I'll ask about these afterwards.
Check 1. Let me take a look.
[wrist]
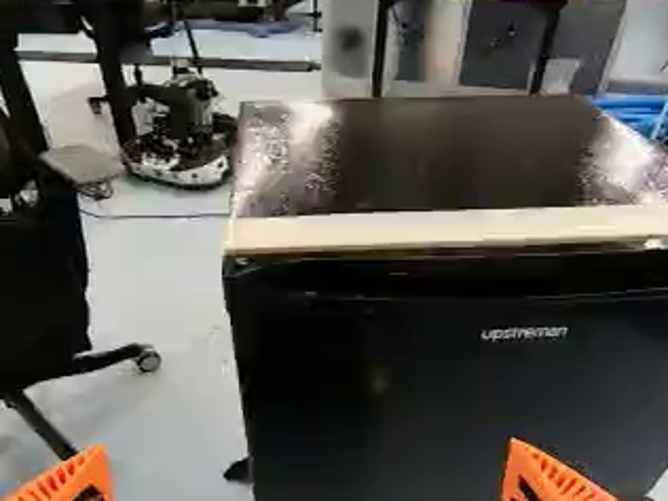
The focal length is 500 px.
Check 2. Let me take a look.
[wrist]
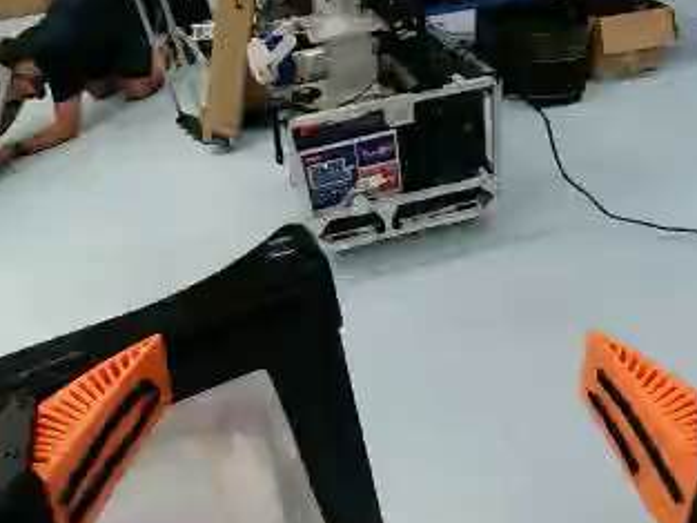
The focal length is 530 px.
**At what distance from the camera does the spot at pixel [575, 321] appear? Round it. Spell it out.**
forty-eight inches

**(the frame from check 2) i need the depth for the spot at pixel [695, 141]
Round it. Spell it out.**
seventy inches

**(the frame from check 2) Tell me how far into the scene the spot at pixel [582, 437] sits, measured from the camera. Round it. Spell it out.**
thirty-nine inches

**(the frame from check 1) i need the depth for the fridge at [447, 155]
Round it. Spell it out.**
twenty-one inches

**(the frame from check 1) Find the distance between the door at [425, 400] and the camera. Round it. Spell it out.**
seventeen inches

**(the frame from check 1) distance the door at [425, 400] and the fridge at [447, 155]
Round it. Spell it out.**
ten inches

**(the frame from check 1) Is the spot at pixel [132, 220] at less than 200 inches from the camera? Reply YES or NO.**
YES

